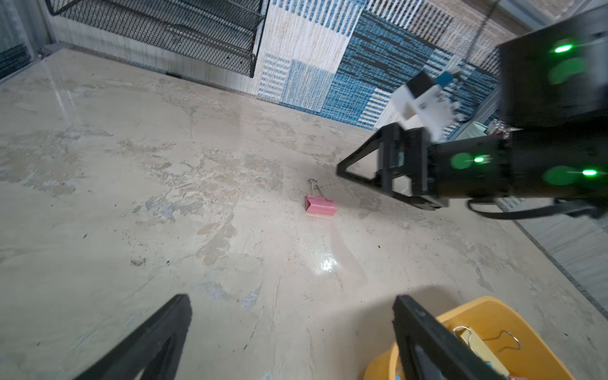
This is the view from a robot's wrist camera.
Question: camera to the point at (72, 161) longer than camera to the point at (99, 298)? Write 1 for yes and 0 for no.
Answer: 1

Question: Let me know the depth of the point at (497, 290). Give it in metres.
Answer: 0.377

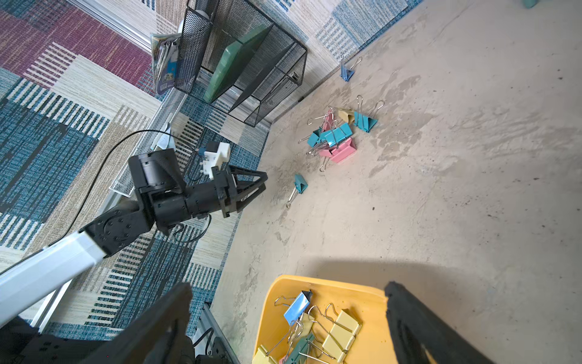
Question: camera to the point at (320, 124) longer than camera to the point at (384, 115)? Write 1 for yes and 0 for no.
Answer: 1

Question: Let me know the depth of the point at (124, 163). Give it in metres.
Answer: 0.623

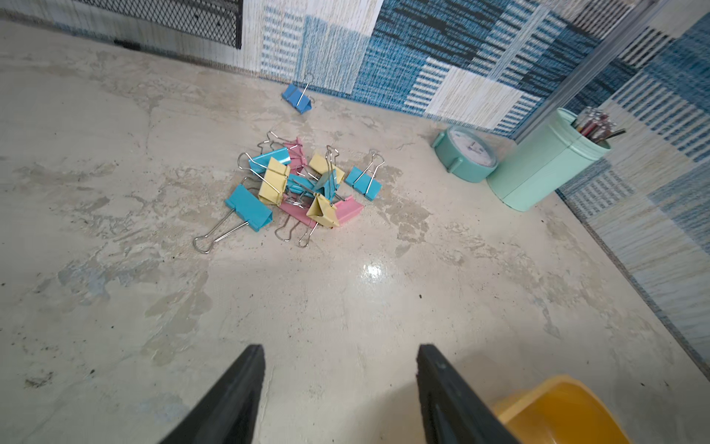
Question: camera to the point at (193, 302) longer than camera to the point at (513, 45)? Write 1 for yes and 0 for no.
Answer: 0

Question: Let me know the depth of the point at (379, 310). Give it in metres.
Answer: 0.278

